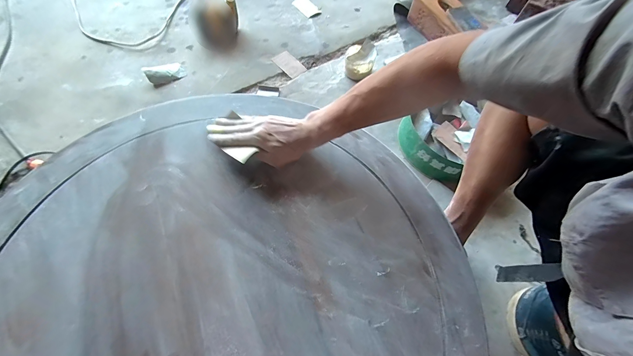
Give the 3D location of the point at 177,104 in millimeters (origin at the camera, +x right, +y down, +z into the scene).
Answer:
(-268, -141, 525)

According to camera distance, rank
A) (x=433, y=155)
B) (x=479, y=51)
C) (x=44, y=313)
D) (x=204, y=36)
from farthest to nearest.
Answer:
1. (x=204, y=36)
2. (x=433, y=155)
3. (x=44, y=313)
4. (x=479, y=51)

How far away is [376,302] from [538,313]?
0.369 metres

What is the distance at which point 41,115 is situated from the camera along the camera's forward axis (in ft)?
2.497

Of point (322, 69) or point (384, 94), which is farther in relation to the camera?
point (322, 69)

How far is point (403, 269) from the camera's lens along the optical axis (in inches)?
16.63

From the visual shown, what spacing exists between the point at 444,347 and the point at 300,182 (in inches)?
12.65

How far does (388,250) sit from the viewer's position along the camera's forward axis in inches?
17.08

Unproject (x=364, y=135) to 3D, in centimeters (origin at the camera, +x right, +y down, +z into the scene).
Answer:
(9.2, -8.0, 51.9)

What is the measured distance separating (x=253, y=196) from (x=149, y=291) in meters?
0.196

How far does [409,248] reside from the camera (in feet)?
1.433

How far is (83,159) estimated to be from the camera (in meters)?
0.462

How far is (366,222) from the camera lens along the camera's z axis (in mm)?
450

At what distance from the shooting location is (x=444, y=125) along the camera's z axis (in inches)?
29.32

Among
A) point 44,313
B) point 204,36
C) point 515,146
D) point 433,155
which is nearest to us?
point 44,313

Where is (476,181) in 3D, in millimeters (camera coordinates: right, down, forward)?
(300, 6, 510)

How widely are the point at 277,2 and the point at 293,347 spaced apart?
3.730 feet

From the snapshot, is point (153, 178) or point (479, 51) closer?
point (479, 51)

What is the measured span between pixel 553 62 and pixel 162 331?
20.40 inches

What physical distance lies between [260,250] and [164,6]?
43.03 inches

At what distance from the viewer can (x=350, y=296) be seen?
1.317 feet

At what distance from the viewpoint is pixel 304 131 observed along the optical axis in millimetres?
439

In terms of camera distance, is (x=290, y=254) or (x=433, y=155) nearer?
(x=290, y=254)
